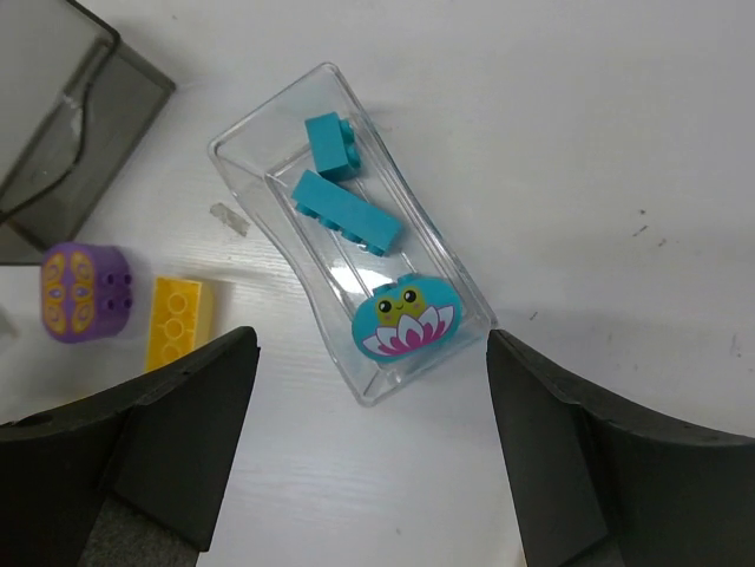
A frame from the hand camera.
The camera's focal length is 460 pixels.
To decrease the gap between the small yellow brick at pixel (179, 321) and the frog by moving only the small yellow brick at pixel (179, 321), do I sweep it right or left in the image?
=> Right
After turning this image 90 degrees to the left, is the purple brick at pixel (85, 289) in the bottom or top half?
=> Bottom
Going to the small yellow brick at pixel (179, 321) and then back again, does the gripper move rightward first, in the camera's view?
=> No
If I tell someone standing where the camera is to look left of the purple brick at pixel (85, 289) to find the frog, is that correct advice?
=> No
